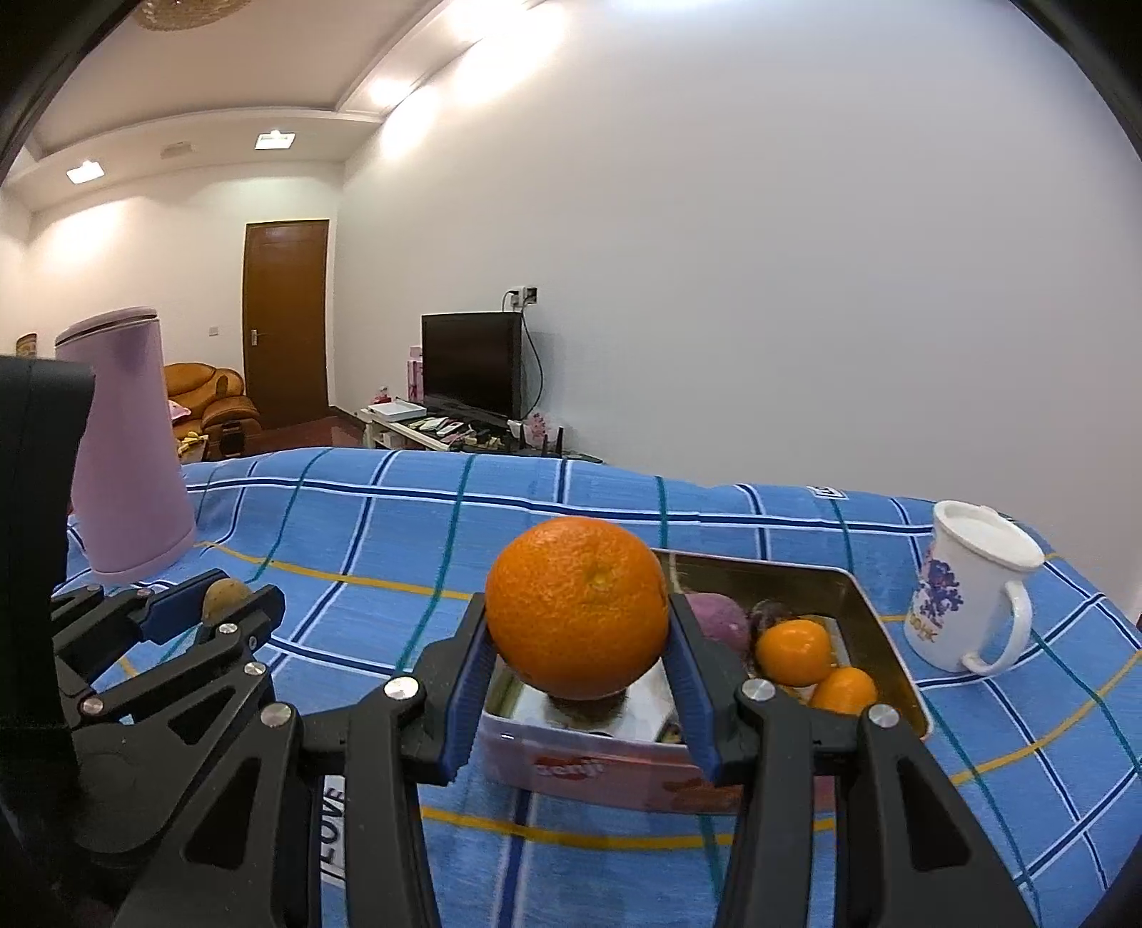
### If I add a logo on one half, which half keeps it off the white printed mug, right or left?
A. left B. right
A.

### If this image were projected onto a thin screen and watched from behind the screen, would the big orange near (577, 594) appear to the right or left of the white printed mug?
A. right B. left
A.

### Suppose someone stood far beyond both objects, looking straight back toward the camera. Which would be farther from them, the big orange near (577, 594) or the white printed mug?
A. the big orange B. the white printed mug
A.

